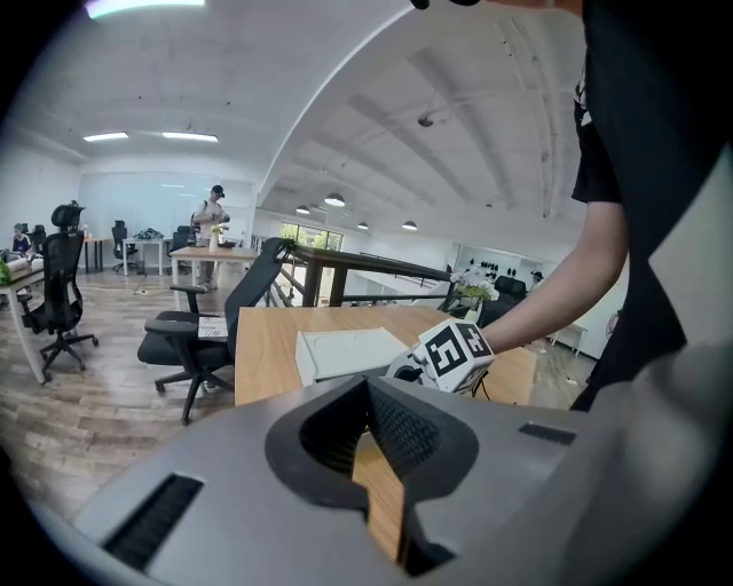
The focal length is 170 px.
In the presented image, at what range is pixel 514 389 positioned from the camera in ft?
1.31

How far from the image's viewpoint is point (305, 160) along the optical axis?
402.1 centimetres

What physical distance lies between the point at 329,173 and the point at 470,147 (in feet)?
12.54

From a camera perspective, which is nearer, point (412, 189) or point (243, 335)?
point (243, 335)

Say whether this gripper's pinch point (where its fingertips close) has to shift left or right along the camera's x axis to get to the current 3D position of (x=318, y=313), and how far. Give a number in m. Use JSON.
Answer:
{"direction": "left", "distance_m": 0.204}

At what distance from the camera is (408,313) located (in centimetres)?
97.9

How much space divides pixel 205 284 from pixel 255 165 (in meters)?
3.13

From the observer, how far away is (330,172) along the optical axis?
4564mm

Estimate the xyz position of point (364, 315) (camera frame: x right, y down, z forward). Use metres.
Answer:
(-0.004, 0.110, 0.810)

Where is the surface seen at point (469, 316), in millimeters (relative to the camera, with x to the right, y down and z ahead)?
(539, 127, 822)

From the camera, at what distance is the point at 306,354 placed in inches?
12.52

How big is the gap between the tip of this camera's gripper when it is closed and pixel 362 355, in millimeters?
269

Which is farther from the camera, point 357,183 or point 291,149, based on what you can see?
point 357,183

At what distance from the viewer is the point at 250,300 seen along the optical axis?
2.600 feet

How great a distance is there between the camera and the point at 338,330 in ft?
2.00

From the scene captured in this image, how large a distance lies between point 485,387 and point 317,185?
6.71 m

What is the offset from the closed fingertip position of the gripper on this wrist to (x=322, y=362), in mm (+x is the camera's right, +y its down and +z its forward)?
(-91, 81, 204)

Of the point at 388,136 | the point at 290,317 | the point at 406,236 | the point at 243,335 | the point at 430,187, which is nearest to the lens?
the point at 243,335

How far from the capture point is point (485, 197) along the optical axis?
14.020 feet

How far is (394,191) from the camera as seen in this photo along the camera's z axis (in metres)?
5.37

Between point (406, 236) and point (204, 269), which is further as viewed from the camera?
point (406, 236)

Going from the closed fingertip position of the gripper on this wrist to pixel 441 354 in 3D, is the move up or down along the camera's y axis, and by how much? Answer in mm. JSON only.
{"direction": "down", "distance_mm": 28}

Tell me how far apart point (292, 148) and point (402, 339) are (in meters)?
2.46

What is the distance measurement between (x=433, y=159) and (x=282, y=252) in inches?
170.82

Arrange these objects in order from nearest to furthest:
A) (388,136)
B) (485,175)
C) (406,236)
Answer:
(388,136) → (485,175) → (406,236)

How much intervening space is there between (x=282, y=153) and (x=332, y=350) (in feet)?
8.79

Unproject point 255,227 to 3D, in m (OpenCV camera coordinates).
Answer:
(-3.654, -2.174, 5.036)
